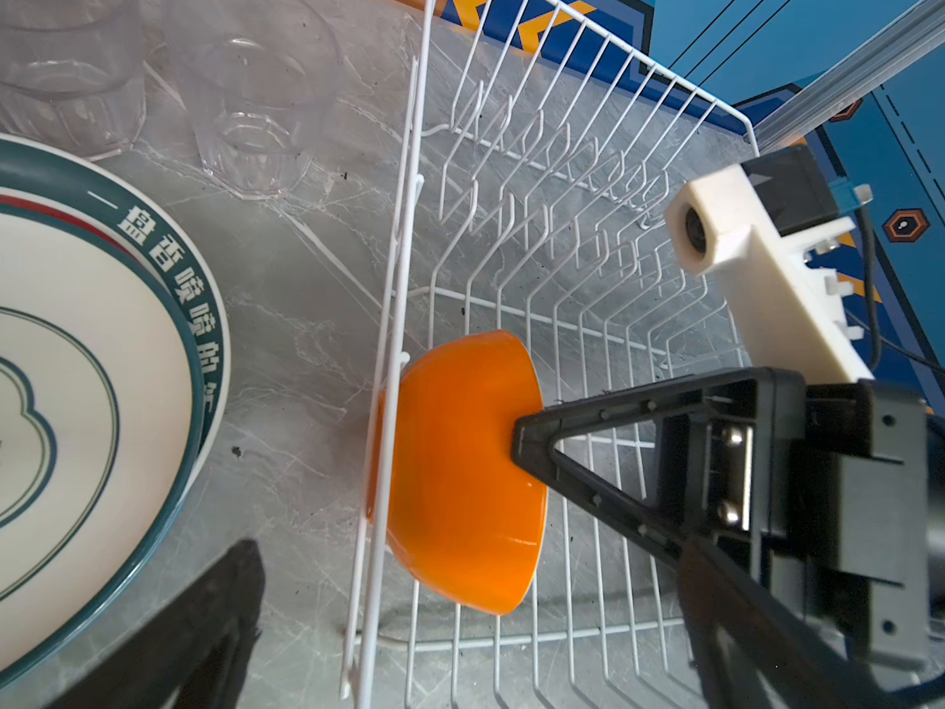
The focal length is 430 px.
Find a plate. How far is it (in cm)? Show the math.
Pixel: (40, 412)
Edge pixels: (39, 215), (39, 659)
Size in the image = 659 - 215 = 444 px
Real size: about 16.5 cm
Depth = focal length * real size / size in the image = 430 * 16.5 / 444 = 16.0 cm
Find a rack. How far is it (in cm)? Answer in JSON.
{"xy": [581, 154], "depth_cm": 47.2}
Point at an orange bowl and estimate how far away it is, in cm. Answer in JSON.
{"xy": [466, 510], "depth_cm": 15.9}
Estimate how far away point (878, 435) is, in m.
0.109
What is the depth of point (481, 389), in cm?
17.0
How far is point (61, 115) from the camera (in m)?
0.219
